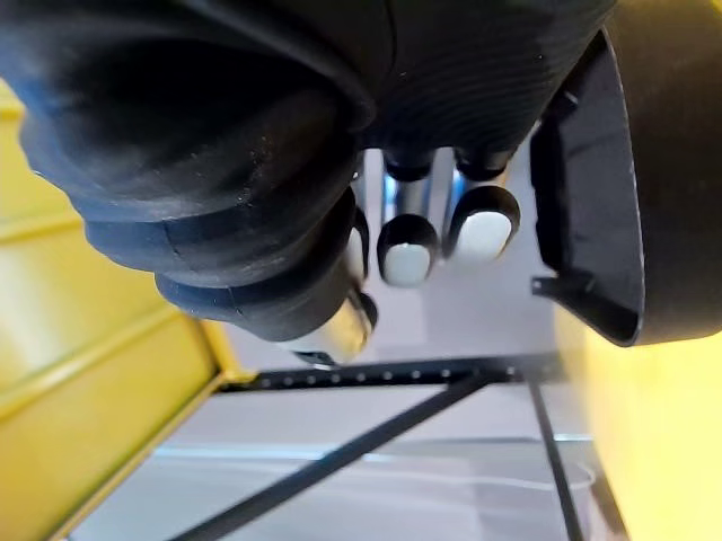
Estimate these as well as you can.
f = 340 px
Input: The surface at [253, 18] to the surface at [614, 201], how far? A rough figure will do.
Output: 176 millimetres.
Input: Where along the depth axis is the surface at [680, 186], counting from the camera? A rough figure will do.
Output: 88 millimetres.
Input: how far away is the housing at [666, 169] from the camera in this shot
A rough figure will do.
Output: 89 millimetres.
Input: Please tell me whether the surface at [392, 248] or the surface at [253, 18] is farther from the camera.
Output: The surface at [392, 248].
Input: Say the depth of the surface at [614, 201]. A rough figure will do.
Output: 158 millimetres.
